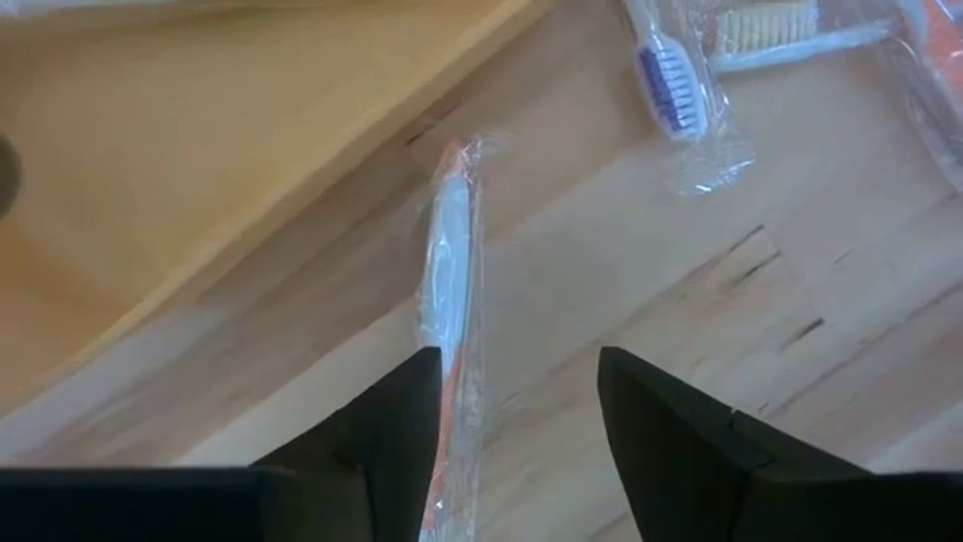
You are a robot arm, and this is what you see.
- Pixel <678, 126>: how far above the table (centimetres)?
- ~0.0cm
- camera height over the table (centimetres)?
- ~15.0cm
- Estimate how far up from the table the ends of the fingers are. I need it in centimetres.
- ~4.3cm
